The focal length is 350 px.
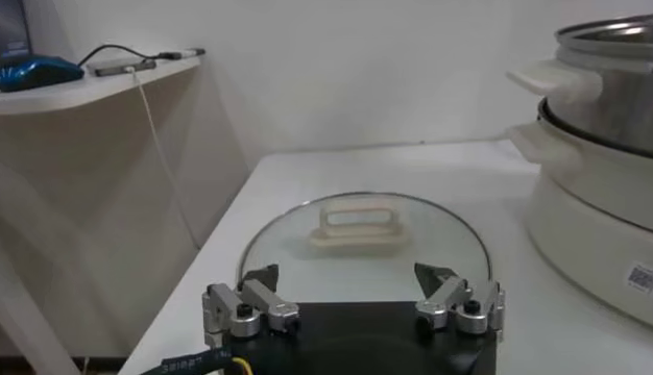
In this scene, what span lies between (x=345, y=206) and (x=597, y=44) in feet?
0.84

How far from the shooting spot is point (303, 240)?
17.55 inches

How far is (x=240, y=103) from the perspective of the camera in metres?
0.70

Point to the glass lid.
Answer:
(358, 245)

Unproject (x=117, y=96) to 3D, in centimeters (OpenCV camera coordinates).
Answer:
(-43.6, -19.0, 71.5)

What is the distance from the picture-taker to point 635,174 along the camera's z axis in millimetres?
245

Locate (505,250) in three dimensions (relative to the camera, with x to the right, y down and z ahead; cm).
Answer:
(20.3, 7.1, 38.7)

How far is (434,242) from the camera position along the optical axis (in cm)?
41.0

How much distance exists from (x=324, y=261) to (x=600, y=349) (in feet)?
0.85

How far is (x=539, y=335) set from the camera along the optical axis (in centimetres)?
28.7

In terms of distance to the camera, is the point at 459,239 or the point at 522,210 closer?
the point at 459,239

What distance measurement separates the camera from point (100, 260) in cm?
93.3

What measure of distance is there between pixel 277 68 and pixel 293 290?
1.473 ft

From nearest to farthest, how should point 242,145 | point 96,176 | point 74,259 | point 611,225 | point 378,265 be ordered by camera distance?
1. point 611,225
2. point 378,265
3. point 242,145
4. point 96,176
5. point 74,259

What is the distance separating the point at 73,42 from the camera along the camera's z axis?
68.2cm

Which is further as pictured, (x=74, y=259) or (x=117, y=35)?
(x=74, y=259)

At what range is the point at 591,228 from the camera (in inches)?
11.32

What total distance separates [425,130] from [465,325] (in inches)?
22.46
